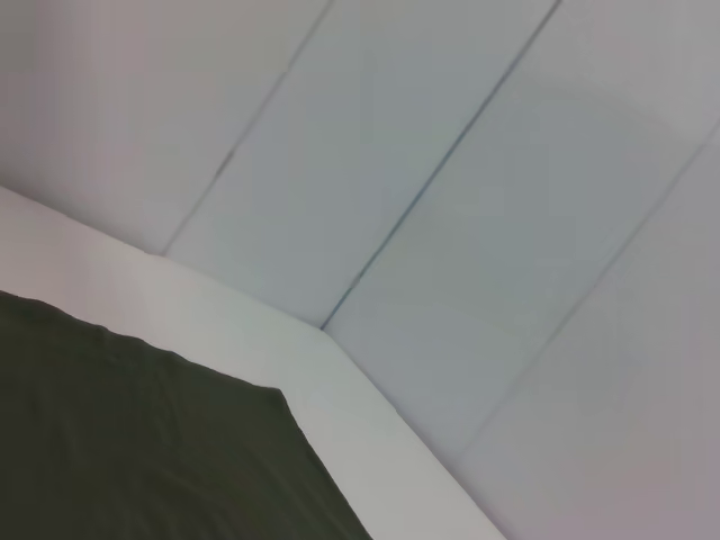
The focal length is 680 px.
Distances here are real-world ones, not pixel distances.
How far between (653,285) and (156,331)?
63.4 cm

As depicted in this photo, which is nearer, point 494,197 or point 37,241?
point 37,241

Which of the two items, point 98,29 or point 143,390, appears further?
point 98,29

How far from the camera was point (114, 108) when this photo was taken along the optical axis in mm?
868

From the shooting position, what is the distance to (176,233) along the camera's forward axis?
1.004 meters

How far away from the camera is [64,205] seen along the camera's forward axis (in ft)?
2.950

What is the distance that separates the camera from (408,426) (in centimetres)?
109.4

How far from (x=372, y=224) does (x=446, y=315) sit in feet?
0.683

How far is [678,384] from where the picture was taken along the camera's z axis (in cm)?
86.1

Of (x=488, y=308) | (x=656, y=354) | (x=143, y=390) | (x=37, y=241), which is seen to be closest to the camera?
(x=143, y=390)

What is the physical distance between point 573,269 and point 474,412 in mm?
257

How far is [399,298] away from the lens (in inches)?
46.61

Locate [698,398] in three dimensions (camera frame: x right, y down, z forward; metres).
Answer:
(0.421, 0.152, 0.843)

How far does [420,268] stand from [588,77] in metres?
0.397

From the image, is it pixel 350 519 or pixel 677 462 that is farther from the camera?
pixel 677 462

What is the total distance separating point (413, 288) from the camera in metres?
1.169

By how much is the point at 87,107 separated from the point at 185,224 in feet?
0.716

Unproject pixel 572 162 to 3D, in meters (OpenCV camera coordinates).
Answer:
(0.330, -0.168, 1.035)

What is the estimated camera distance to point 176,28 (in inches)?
33.64

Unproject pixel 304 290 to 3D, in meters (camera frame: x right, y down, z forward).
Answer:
(-0.084, 0.029, 1.193)

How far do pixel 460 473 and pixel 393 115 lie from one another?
561 millimetres

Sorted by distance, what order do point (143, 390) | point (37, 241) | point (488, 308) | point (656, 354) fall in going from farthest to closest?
point (488, 308)
point (656, 354)
point (37, 241)
point (143, 390)

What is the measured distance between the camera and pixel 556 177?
3.437 ft
